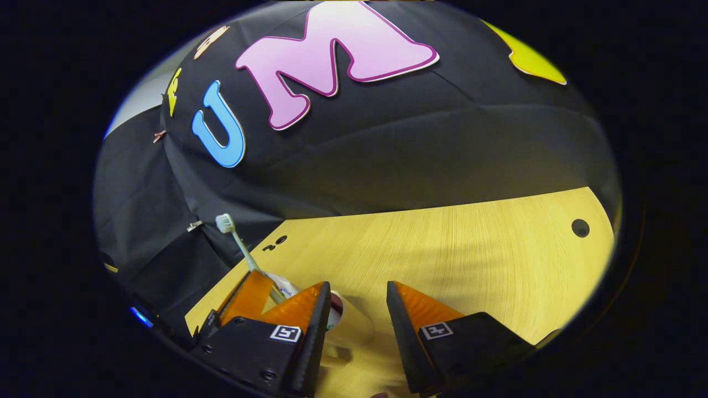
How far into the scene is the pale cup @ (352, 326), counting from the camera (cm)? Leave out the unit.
14.6

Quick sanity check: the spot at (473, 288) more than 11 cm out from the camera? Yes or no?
yes

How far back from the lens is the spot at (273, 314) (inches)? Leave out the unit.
3.3

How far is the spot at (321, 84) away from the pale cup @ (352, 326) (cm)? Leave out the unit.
40.2

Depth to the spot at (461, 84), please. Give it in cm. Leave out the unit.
16.8

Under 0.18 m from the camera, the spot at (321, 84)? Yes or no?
no

